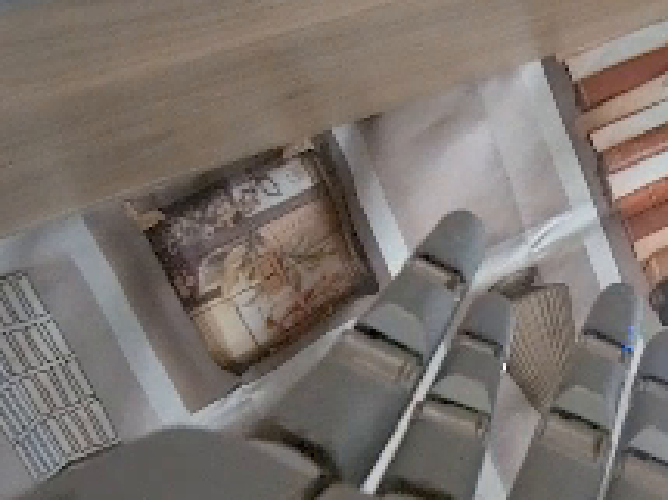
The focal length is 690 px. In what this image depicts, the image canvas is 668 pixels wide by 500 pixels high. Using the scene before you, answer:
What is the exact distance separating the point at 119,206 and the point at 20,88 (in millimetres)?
207

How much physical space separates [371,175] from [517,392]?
0.184 meters

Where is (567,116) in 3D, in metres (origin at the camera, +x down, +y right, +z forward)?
(-0.099, 0.177, 0.535)

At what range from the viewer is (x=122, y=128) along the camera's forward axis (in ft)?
1.429

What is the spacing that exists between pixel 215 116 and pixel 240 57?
6.7 centimetres

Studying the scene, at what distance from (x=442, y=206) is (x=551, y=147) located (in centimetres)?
9.6

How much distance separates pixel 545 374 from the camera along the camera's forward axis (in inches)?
20.52

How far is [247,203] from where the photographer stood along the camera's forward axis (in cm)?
55.6

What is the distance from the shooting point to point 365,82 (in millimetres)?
473

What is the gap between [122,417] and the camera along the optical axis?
55.9 cm

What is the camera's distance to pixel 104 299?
1.852 ft

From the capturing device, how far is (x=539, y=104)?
21.19 inches

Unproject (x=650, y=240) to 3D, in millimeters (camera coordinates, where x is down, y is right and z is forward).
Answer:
(-13, 245, 517)

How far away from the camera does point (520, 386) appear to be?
0.523 m

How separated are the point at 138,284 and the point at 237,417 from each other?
107 millimetres

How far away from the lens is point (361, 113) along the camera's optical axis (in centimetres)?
53.2

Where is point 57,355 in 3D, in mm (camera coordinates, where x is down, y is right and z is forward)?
(73, -178, 566)
